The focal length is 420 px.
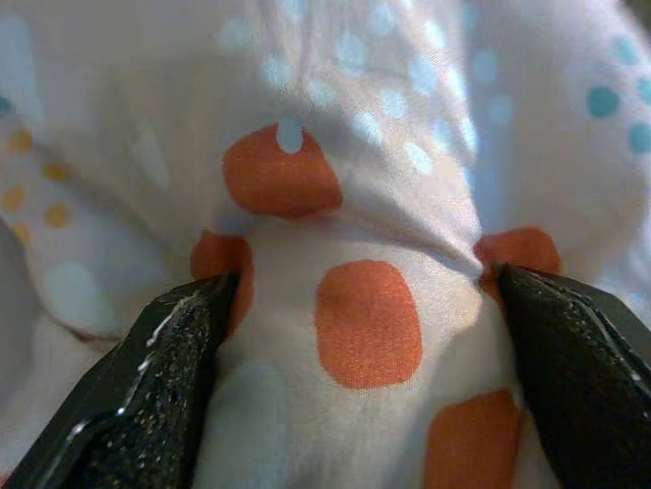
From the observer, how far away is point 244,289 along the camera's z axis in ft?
0.283

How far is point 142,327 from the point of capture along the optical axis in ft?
0.236

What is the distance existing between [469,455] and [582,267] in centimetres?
5.6

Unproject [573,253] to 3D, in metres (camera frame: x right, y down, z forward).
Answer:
(0.061, 0.002, 0.100)

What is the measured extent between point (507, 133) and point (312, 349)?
0.223 ft

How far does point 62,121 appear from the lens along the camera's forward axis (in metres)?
0.097

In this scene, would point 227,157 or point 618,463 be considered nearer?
point 618,463

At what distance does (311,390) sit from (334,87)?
0.182 feet

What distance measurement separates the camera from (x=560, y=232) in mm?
100

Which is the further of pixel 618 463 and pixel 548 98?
pixel 548 98

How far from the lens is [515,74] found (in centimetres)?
9.4

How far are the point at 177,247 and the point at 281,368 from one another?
0.150ft

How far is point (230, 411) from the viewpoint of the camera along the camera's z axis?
0.072 m

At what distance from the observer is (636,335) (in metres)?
0.065

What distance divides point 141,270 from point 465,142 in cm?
8.4

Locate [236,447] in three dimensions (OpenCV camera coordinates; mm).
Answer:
(-15, 34, 69)

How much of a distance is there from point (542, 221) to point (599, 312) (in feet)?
0.114

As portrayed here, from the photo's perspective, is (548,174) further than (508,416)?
Yes

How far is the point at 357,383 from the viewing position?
0.070 meters

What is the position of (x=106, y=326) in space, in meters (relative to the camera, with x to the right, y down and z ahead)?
(-0.053, 0.020, 0.100)

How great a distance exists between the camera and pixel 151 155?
0.308ft
